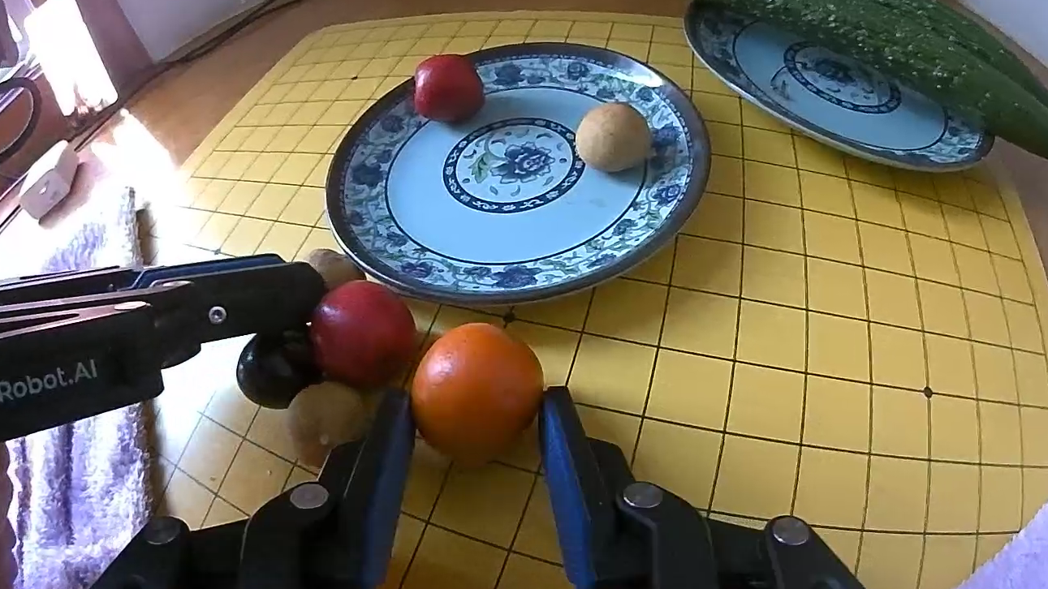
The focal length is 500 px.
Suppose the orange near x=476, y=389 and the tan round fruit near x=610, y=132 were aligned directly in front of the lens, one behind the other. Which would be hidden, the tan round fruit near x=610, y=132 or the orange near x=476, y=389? The tan round fruit
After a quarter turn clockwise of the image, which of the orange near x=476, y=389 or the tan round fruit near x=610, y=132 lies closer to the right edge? The tan round fruit
